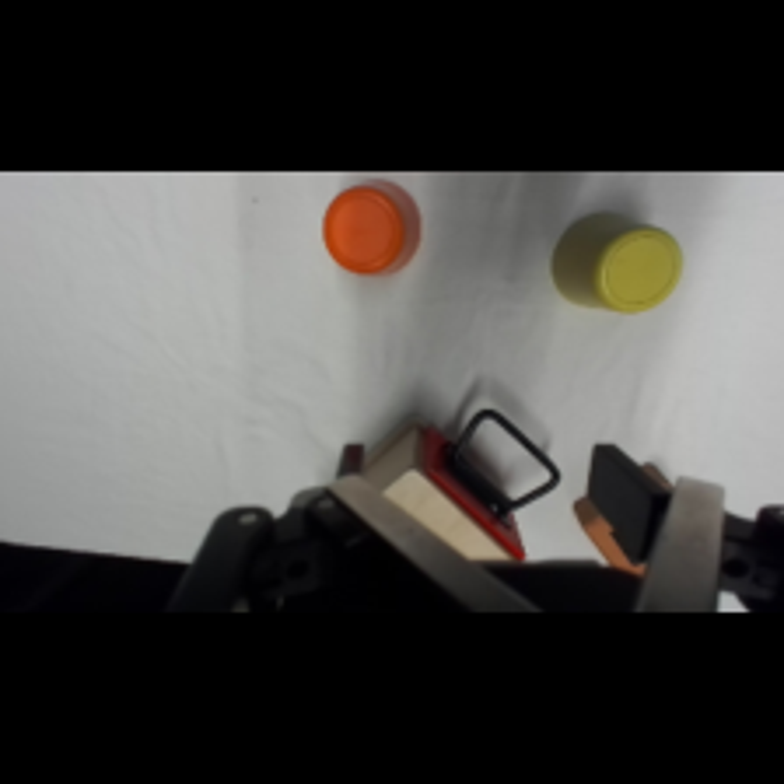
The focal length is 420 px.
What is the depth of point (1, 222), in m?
0.396
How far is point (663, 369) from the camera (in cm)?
39.3
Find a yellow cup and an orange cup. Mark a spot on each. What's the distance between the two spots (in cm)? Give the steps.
Yellow cup: pixel (610, 264), depth: about 29.1 cm
Orange cup: pixel (372, 225), depth: about 29.6 cm
Offset in the image plane: about 16.6 cm
Depth offset = 29.6 - 29.1 = 0.5 cm
Total distance = sqrt(offset in the image plane^2 + depth offset^2) = sqrt(16.6^2 + 0.5^2) = 16.6 cm
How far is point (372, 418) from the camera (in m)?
0.435
